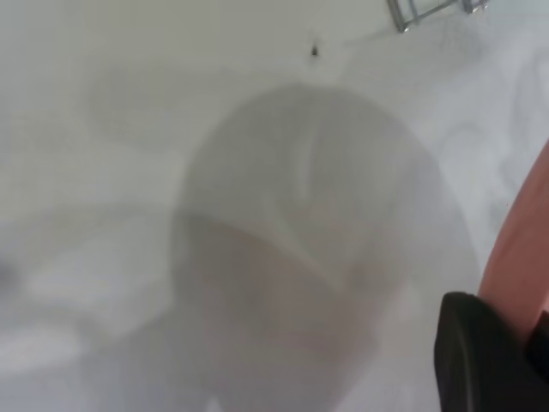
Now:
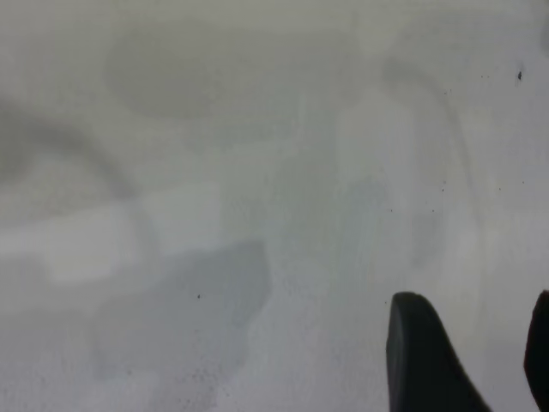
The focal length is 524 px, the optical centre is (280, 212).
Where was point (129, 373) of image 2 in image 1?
out of view
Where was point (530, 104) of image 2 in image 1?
[343, 72]
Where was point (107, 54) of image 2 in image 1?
out of view
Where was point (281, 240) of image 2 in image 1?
out of view
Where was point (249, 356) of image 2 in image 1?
out of view
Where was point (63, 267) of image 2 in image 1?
out of view
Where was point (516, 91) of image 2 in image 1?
[316, 64]
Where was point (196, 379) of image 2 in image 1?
out of view
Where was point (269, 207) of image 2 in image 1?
out of view
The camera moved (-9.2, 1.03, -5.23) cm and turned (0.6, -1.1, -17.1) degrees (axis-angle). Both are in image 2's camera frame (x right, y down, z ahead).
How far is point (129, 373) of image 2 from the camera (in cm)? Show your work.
Match in image 1: out of view, so can't triangulate
Depth ~ 15.8 cm
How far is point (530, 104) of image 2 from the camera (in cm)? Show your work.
Match in image 1: (343, 72)
Lens distortion: small
With the camera's turn undone = (343, 72) rotated by (-0.6, 1.1, 17.1) degrees = (391, 104)
Parallax in x = 391 - 530 = -139 px
Pixels from centre = 391 - 280 = 111 px
Depth = (focal length * move right - pixels from centre * move ahead) / parallax = (524 * (-9.2) - 111 * (-5.23)) / (-139) = (-4820.8 - (-580.53)) / (-139) = -4240.27 / (-139) = 30.5 cm
